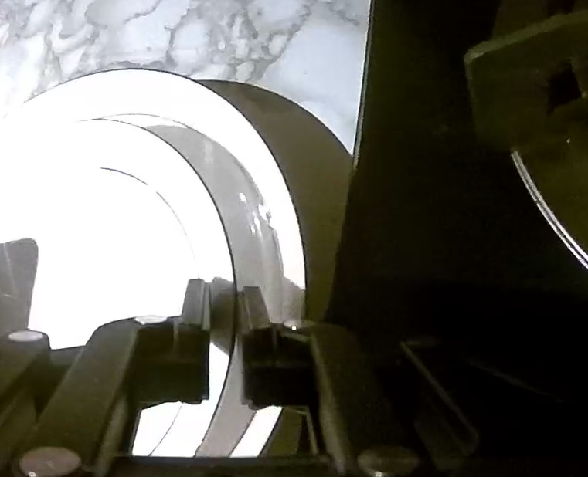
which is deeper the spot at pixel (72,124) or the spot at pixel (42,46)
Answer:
Farther: the spot at pixel (42,46)
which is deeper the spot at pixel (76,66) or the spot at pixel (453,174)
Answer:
Farther: the spot at pixel (76,66)
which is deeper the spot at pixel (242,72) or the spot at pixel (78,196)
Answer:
Farther: the spot at pixel (242,72)
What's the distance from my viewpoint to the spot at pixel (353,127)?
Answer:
About 221 mm.
